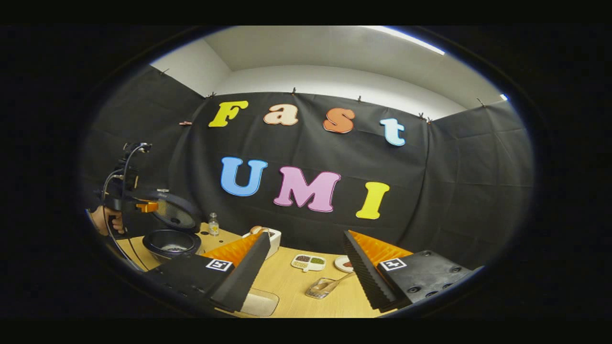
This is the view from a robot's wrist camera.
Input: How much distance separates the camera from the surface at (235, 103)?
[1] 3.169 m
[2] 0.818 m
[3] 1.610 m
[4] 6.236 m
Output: [2] 0.818 m
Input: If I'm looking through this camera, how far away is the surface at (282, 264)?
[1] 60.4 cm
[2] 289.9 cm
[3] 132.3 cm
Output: [1] 60.4 cm
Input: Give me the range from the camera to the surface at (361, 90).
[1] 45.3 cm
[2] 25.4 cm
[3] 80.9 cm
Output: [3] 80.9 cm
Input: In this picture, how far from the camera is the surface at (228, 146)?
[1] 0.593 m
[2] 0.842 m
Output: [2] 0.842 m
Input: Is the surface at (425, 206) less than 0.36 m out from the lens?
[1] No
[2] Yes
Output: [1] No
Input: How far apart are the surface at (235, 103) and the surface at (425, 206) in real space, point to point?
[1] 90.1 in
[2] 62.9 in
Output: [2] 62.9 in
